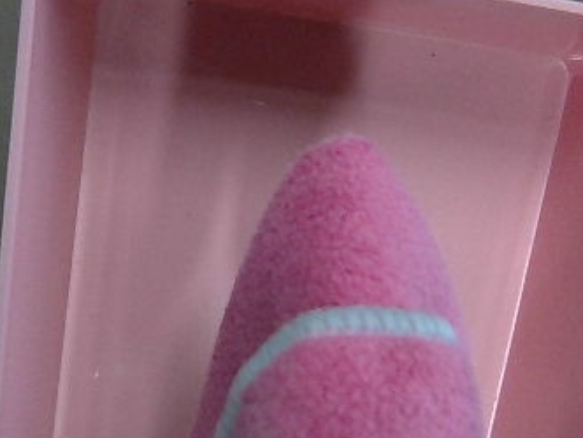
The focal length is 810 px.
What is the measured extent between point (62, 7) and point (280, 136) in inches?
4.80

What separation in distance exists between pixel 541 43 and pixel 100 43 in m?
0.194

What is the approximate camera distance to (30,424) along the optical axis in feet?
1.127

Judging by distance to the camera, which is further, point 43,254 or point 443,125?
point 443,125

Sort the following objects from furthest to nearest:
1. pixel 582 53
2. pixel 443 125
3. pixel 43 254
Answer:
pixel 443 125, pixel 582 53, pixel 43 254

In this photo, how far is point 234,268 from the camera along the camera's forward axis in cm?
39.1

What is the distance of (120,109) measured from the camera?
372mm

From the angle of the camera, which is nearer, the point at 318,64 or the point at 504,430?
the point at 318,64

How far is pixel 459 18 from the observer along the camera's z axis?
0.331 metres

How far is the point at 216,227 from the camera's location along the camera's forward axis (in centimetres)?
38.7

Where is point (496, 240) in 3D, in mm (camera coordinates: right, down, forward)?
(101, 10, 403)

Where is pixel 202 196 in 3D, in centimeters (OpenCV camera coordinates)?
(-4.2, -1.1, 38.4)

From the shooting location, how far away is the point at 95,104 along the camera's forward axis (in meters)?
0.370

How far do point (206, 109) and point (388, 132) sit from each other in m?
0.087

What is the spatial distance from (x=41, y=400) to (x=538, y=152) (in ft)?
0.853

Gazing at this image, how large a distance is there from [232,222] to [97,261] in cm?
6.7

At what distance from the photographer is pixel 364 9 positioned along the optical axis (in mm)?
343

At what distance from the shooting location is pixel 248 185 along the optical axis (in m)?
0.385

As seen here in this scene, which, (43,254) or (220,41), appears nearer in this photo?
(43,254)

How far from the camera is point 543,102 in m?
0.394

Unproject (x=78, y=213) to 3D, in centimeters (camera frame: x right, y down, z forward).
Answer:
(-10.0, -0.2, 37.8)

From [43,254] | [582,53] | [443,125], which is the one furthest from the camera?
[443,125]

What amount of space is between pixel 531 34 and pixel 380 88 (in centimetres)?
7.4
